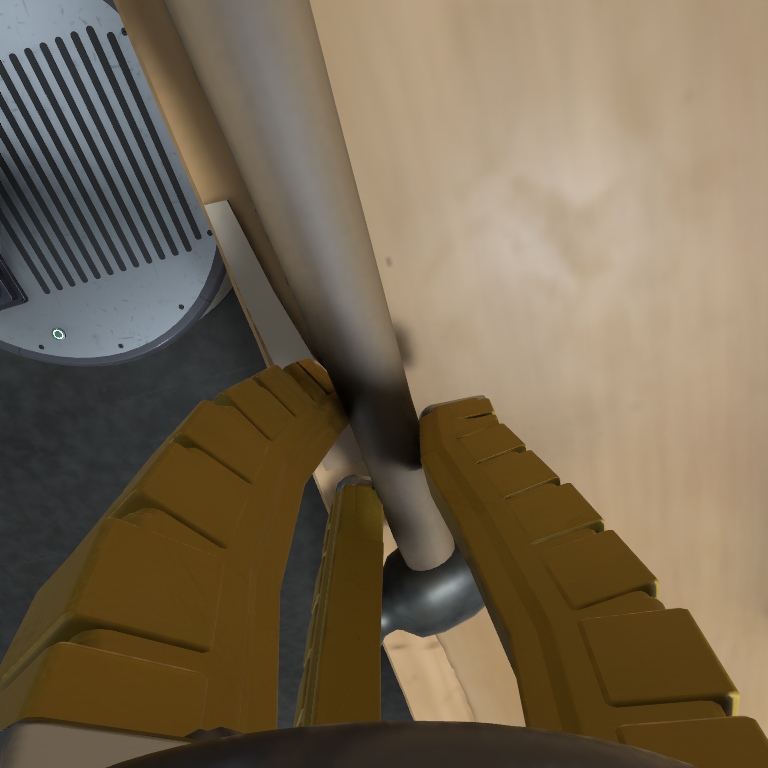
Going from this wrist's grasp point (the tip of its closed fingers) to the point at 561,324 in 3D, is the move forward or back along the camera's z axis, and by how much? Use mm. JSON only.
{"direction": "forward", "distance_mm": 35}

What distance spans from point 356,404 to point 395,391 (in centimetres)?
1.1

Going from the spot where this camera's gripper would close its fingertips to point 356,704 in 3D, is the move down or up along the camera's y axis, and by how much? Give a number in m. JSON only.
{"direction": "down", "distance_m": 0.046}

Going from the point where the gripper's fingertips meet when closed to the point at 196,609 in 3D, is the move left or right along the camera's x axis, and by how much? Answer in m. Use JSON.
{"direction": "left", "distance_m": 0.018}

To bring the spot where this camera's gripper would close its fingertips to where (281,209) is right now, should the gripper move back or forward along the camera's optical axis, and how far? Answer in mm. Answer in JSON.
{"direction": "back", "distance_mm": 48}

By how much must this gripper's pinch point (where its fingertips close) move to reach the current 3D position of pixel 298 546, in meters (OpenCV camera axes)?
(-0.242, 0.447, 1.136)

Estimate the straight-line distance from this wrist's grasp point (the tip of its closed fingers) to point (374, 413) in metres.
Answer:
0.023

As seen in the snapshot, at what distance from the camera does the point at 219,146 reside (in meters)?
0.143

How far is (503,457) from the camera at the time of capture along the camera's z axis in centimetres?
10.1

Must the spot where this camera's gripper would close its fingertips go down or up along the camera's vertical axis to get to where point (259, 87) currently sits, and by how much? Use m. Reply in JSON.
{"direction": "up", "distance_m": 0.070}

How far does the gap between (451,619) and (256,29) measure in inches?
6.53

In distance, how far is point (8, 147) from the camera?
614 millimetres

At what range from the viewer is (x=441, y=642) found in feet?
0.810

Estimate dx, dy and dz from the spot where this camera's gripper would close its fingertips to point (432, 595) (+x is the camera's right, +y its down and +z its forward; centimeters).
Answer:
(1.9, 5.1, 1.2)

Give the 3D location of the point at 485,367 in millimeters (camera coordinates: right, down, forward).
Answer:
(40, -7, 176)

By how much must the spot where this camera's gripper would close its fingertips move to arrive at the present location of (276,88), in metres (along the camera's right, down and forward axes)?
(-0.016, -0.070, -0.058)

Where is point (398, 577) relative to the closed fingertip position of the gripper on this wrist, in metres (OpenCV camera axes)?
(0.008, 0.046, 0.016)

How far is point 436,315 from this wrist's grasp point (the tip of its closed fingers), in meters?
0.060

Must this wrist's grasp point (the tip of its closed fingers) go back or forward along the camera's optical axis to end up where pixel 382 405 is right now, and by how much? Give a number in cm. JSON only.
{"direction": "back", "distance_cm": 2.1}
